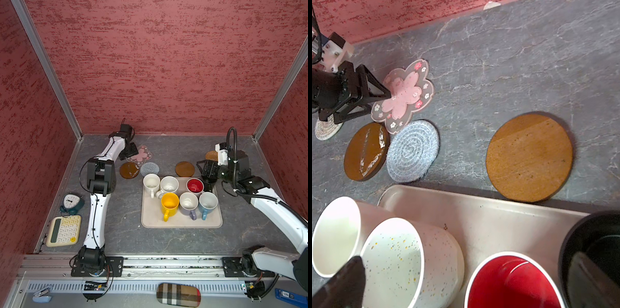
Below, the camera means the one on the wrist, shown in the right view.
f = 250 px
(1) How far is the speckled white cup at (396,268) from me, looking through this camera?
Solution: 0.33 m.
(2) Not the pixel distance, the real one: how far is the beige woven round at (327,130) from the red-lined cup at (512,305)?
Solution: 0.52 m.
(3) how far away is the surface at (453,269) from the camera in this shot
Solution: 0.28 m.
(4) Compare the red-lined cup at (512,305) with the beige woven round at (327,130): which one is closer to the camera?
Solution: The red-lined cup.
